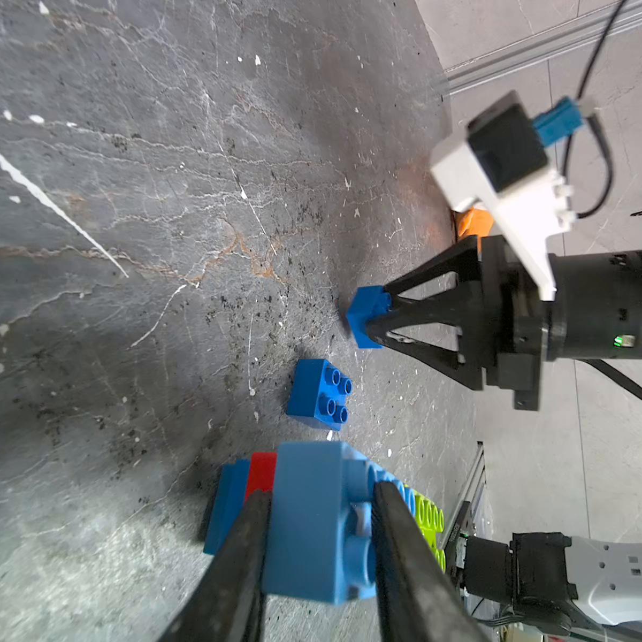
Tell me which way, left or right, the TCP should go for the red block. left
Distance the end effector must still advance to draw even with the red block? 2.9 cm
